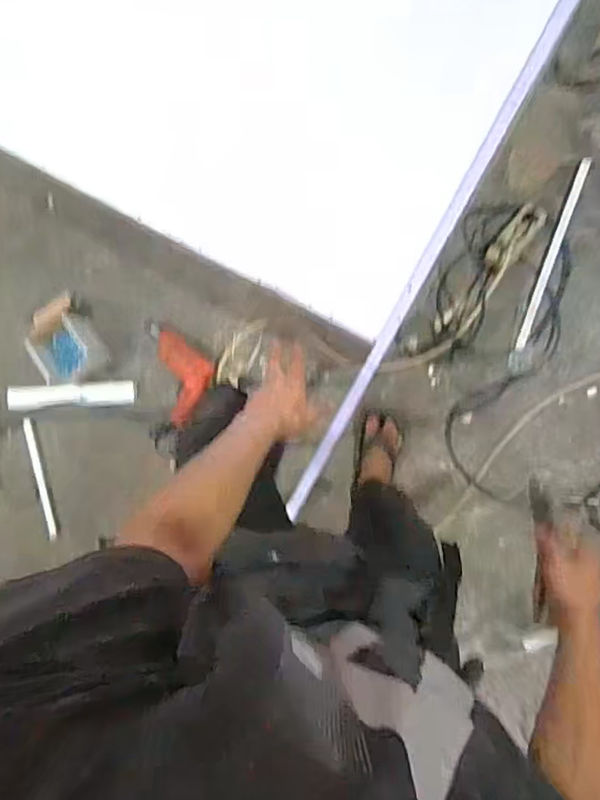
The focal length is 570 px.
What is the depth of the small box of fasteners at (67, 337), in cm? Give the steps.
Edges: (51, 299), (86, 380)
Real size ≈ 21.8 cm
Size in the image = √((86 - 51)² + (380 - 299)²) = 88 px
Depth = focal length · real size / size in the image = 570 · 21.8 / 88 = 141.2 cm
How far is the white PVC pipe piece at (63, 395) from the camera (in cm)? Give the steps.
Edges: (6, 401), (136, 392)
Real size ≈ 32.5 cm
Size in the image = √((136 - 6)² + (401 - 392)²) = 130 px
Depth = focal length · real size / size in the image = 570 · 32.5 / 130 = 142.5 cm
